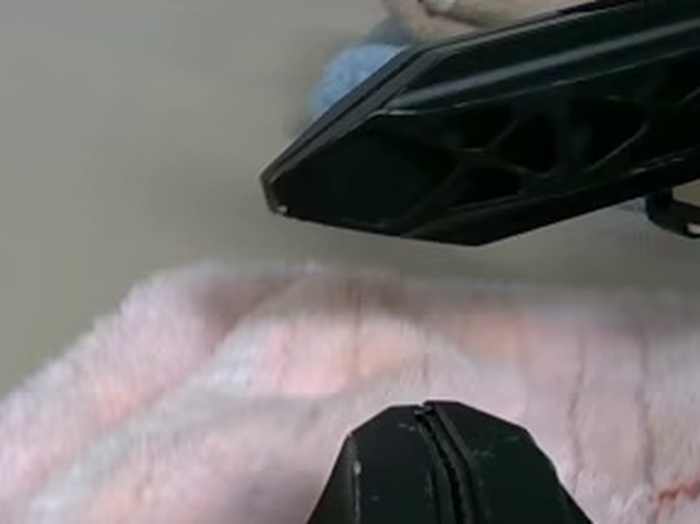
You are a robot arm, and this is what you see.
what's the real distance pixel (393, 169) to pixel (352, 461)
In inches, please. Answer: 2.5 inches
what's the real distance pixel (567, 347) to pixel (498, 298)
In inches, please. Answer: 0.6 inches
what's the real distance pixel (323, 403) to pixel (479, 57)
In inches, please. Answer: 2.1 inches
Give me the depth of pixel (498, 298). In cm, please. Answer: 16.7 centimeters
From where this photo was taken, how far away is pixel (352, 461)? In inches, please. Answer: 3.1 inches
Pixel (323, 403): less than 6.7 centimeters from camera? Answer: no
